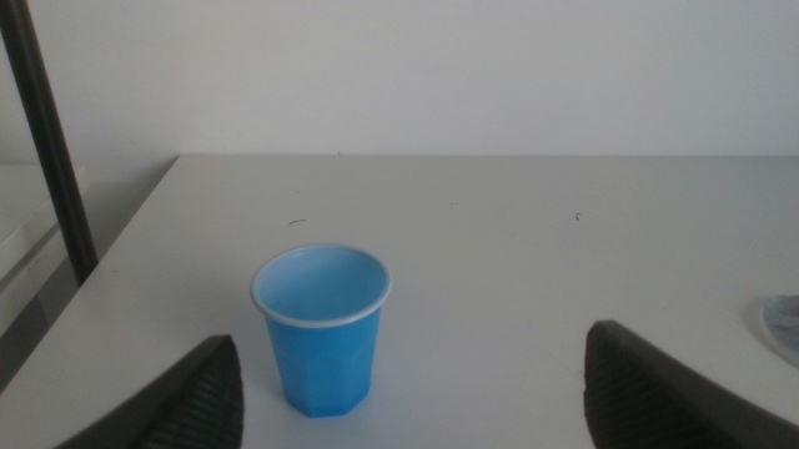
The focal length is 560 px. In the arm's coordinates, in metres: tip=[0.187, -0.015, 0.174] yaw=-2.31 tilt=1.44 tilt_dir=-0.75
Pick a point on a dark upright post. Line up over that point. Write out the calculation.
Dark upright post: at (50, 137)
Spot straight below the gripper: below the picture
Offset right in the picture ≈ -0.248 m
Offset up in the picture ≈ 0.295 m
Picture right, in the arm's axes = (cos(yaw), sin(yaw)) = (cos(-2.31), sin(-2.31)) = (-0.674, -0.739)
Picture up, in the arm's axes = (-sin(yaw), cos(yaw)) = (0.739, -0.674)
Move = offset right × picture right + offset up × picture up = -0.248 × (-0.674, -0.739) + 0.295 × (0.739, -0.674) = (0.385, -0.016) m
Goal = tip + move = (0.187, -0.015) + (0.385, -0.016) = (0.572, -0.031) m
Length of the move = √(0.385² + (-0.016)²) = 0.385 m
Lined up to begin with (within 0.02 m)? 0.385 ≥ 0.02, so no
